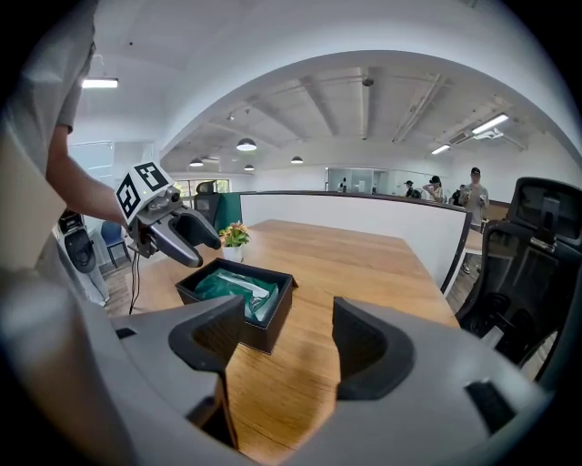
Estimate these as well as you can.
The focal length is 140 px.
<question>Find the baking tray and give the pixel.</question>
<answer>not visible</answer>
<question>Which is closer to the camera if you compare the spot at pixel (177,254) and the spot at pixel (393,281)?</question>
<answer>the spot at pixel (177,254)</answer>
<question>Give me the depth of the box. No need to be exact. Write numbers in words.</question>
<answer>sixteen centimetres</answer>
